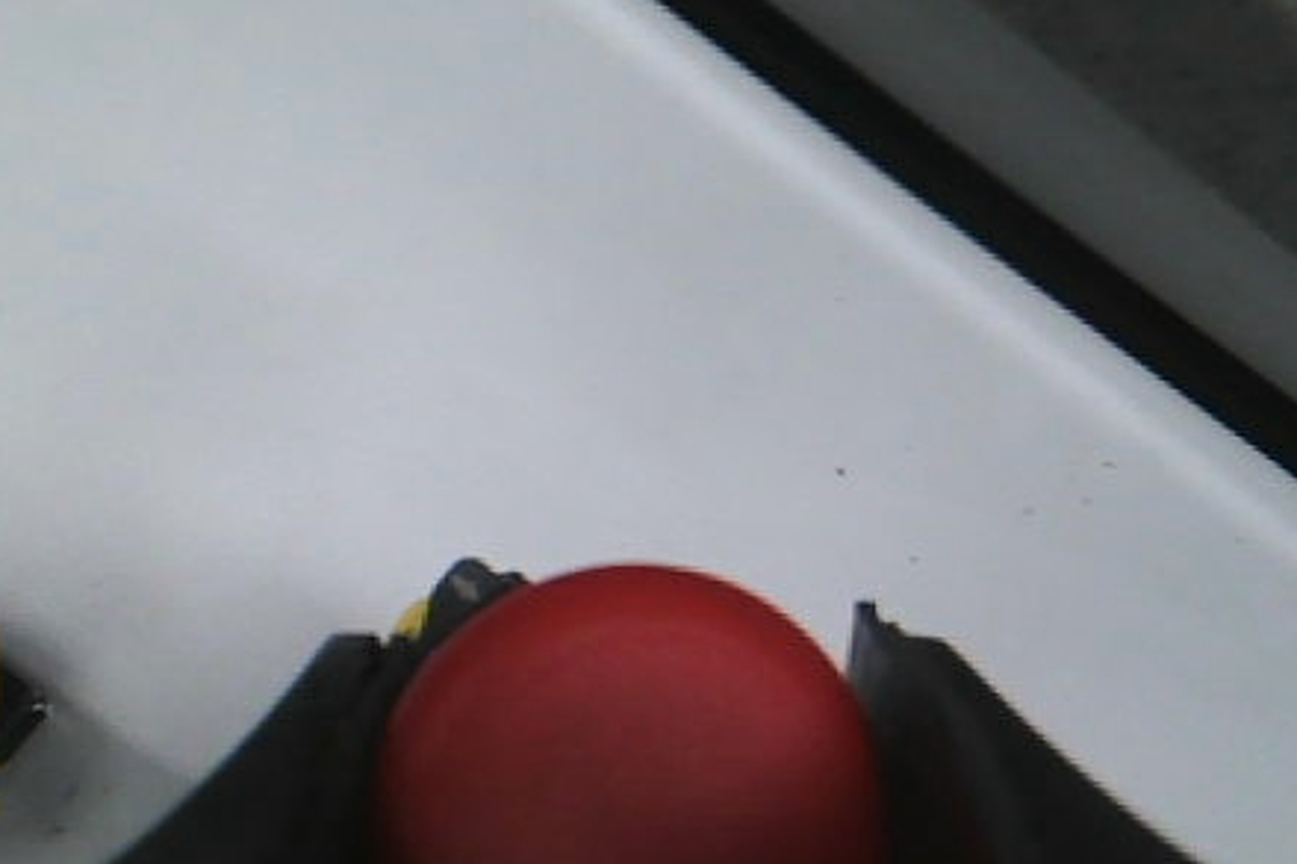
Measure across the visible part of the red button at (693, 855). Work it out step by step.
Actual size: about 3.6 cm
Opposite edges: (375, 855), (882, 855)
Apparent size = 882 - 375 = 507 px
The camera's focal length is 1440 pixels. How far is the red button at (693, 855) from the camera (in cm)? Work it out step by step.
Depth = focal length * actual size / apparent size = 1440 * 3.6 / 507 = 10.2 cm
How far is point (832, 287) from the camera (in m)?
0.302
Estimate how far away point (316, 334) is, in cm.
26.5
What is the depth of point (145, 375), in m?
0.254
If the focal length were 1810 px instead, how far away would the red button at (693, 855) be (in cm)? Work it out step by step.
Depth = focal length * actual size / apparent size = 1810 * 3.6 / 507 = 12.9 cm
